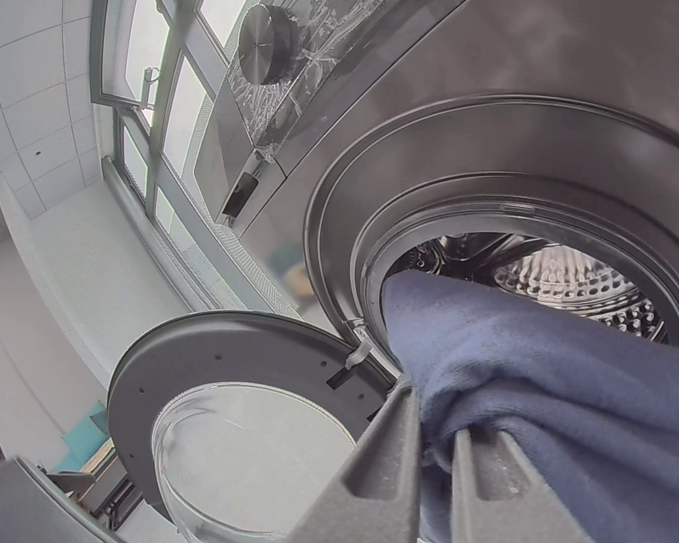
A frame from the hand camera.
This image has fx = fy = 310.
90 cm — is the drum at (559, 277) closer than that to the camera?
Yes.
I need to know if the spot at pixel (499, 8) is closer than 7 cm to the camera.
No.
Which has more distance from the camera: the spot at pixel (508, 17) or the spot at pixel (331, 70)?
The spot at pixel (331, 70) is farther.
